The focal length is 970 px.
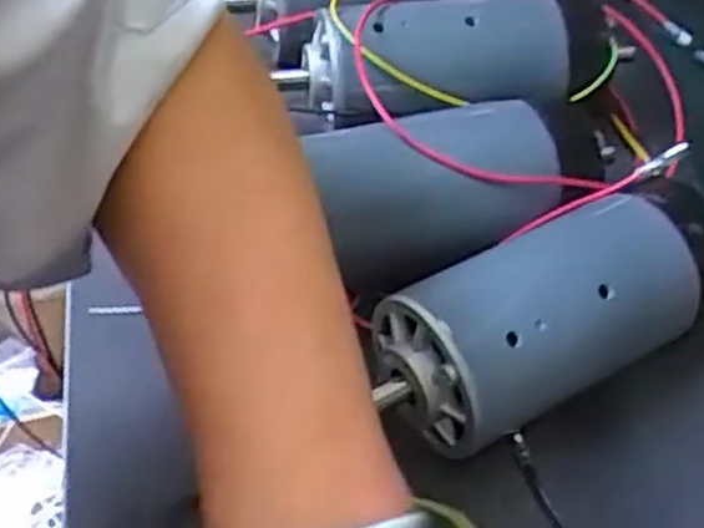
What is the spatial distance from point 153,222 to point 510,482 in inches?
8.37

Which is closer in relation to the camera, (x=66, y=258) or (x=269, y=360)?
(x=269, y=360)

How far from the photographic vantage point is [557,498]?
41.3 centimetres

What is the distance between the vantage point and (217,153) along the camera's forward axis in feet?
0.96

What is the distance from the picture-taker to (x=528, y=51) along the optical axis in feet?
1.67

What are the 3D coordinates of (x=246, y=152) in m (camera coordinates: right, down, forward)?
(-0.033, -0.034, 0.297)

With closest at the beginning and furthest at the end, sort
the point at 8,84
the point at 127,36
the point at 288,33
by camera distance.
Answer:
the point at 8,84, the point at 127,36, the point at 288,33

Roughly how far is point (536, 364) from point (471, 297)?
0.04 metres

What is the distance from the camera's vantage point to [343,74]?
50.6cm

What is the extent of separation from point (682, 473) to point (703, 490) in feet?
0.04

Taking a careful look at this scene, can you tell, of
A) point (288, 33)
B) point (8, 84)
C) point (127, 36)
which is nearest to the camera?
point (8, 84)

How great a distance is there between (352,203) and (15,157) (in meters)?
0.20

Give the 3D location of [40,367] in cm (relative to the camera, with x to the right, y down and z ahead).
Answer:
(-31.1, 10.4, 96.6)

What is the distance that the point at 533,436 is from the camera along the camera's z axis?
16.97 inches

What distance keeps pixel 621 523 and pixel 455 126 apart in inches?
7.90

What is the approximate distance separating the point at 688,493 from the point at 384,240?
0.18 m

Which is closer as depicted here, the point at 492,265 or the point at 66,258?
the point at 66,258

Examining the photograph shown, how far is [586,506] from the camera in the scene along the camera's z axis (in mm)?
411

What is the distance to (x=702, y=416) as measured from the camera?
0.45 meters

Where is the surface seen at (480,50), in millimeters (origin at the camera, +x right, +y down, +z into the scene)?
(68, -112, 508)

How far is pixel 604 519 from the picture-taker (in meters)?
0.41

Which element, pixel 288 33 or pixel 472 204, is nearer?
pixel 472 204

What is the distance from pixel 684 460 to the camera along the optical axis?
430mm
